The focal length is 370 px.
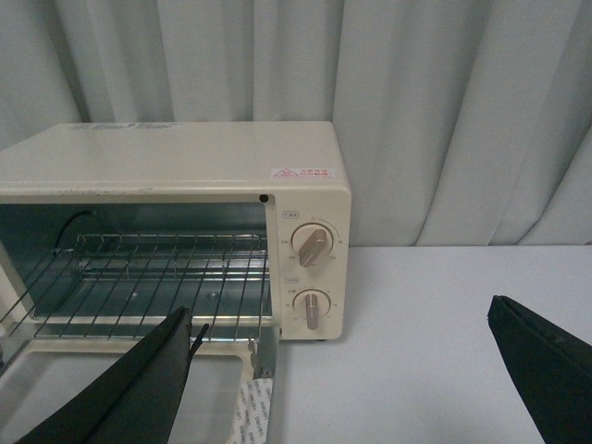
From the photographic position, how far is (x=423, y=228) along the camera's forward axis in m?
0.563

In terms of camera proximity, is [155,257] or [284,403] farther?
[155,257]

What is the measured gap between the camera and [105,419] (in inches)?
2.48

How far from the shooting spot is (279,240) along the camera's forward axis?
1.056ft

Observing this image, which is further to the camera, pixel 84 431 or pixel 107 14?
pixel 107 14

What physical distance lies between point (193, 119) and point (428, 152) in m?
0.311

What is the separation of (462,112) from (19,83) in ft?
1.749

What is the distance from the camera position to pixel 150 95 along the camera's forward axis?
0.460 m

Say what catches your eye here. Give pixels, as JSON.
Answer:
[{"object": "oven", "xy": [186, 166]}]

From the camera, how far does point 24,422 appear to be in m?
0.342

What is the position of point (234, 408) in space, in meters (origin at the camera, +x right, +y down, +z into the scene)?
(-0.060, 0.175, 0.352)

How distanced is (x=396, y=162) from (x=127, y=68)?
1.170 feet

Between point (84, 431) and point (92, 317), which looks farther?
point (92, 317)

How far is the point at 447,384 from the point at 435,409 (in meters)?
0.034

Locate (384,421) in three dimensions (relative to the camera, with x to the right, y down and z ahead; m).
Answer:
(0.082, 0.182, 0.341)

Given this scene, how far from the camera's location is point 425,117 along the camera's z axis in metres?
0.467

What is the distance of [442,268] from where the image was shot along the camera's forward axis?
538mm

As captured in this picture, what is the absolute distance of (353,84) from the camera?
0.435 m
